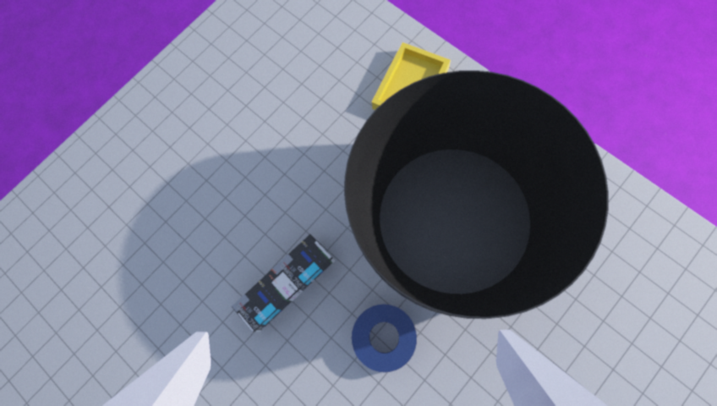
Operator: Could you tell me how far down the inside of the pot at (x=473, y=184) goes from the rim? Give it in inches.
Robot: Roughly 5.0 inches.
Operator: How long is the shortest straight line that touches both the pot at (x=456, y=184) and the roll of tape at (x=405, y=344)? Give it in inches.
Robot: Roughly 0.9 inches.
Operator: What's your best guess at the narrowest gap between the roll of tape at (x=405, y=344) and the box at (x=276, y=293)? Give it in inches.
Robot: Roughly 2.6 inches.
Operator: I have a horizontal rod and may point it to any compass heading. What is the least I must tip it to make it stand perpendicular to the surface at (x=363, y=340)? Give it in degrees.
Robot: Roughly 90°.
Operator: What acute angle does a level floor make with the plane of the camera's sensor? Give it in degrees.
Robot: Roughly 16°.
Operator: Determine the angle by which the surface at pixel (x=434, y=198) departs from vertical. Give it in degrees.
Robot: Roughly 90°.
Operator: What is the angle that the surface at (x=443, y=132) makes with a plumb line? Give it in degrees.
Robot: Roughly 22°.
